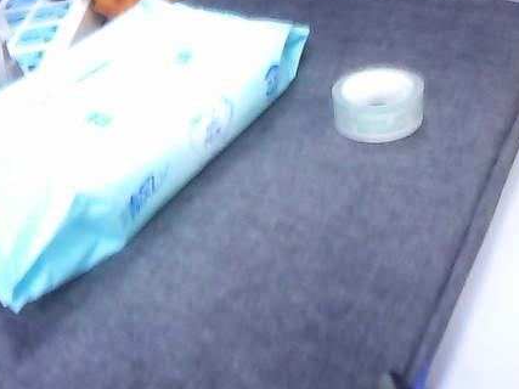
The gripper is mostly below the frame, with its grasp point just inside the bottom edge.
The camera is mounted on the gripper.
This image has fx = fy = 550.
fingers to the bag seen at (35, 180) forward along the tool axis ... 0.14m
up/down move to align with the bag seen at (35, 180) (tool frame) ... 0.04m down
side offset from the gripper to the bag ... 0.08m to the left
